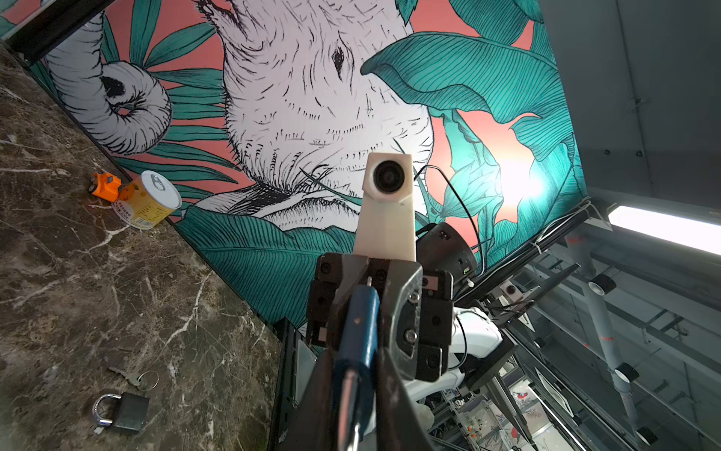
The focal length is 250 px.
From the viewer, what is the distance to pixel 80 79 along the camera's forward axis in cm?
49.8

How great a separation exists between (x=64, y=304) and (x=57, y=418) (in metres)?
0.109

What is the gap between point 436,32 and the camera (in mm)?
573

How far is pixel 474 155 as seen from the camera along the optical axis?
0.666 meters

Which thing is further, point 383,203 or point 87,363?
point 87,363

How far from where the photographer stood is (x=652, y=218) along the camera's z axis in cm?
59.0

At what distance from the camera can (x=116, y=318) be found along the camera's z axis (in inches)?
12.61

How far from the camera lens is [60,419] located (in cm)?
22.9

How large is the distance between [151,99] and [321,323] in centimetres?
60.1

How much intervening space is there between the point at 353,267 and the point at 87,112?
0.683 meters

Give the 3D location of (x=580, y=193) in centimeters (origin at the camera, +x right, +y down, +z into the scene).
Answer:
(69.5, -6.9, 76.9)

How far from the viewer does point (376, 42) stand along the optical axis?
0.562 meters

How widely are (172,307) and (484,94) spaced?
77.5cm

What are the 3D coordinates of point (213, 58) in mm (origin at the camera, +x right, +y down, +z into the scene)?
(-290, -309, 525)

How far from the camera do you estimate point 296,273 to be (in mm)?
674

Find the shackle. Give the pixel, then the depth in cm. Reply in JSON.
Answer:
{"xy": [95, 412], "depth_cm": 24.6}

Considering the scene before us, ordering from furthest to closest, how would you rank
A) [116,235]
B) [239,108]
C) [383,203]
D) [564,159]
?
[564,159], [239,108], [116,235], [383,203]

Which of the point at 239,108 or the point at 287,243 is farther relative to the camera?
the point at 287,243
